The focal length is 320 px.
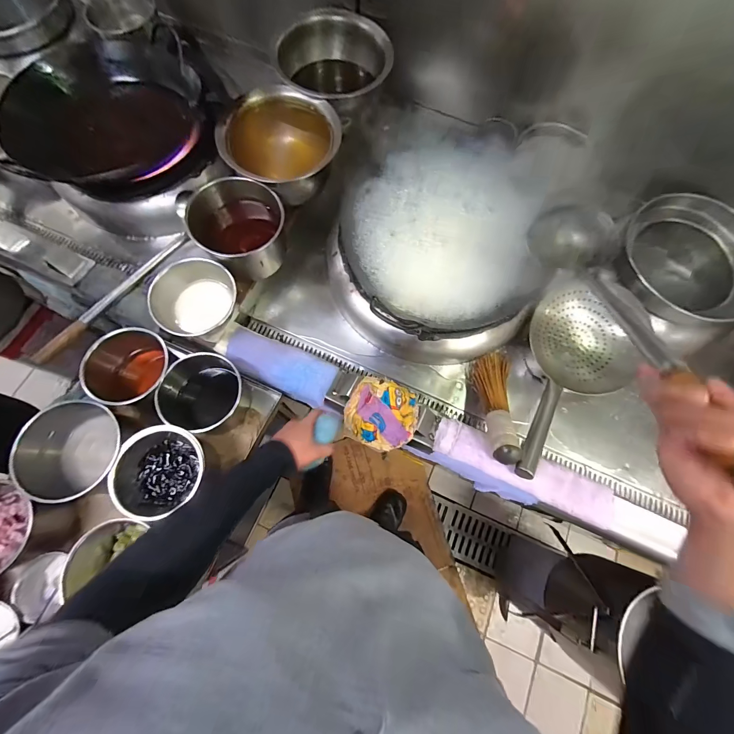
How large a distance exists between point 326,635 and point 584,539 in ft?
4.88

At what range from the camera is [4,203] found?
3.099 ft

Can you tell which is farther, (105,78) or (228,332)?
(105,78)

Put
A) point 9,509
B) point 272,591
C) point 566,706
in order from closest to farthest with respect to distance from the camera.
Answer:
1. point 272,591
2. point 9,509
3. point 566,706

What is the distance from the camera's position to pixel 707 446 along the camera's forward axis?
24.5 cm

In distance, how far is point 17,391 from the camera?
54.83 inches

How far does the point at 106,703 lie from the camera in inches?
5.97

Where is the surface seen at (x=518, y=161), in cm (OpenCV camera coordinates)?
(29.5, -40.0, 62.6)

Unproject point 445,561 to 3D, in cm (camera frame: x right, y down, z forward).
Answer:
(32.5, 80.1, 132.5)

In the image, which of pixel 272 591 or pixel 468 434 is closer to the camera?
pixel 272 591

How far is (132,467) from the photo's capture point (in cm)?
59.4

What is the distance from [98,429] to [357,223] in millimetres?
694

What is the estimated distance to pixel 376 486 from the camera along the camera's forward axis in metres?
1.39

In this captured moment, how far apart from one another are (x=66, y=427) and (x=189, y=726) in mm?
701

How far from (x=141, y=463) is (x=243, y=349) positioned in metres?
0.29

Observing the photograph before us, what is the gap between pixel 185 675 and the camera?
16.5 centimetres

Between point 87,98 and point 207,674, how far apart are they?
1240 millimetres

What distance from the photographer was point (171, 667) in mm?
168

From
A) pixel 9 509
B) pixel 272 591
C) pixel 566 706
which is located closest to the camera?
pixel 272 591

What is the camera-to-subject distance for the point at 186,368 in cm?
67.3

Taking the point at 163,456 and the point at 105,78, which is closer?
the point at 163,456

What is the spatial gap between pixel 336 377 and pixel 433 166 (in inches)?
19.33

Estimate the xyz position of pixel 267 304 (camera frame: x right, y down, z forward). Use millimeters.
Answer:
(-260, -165, 844)
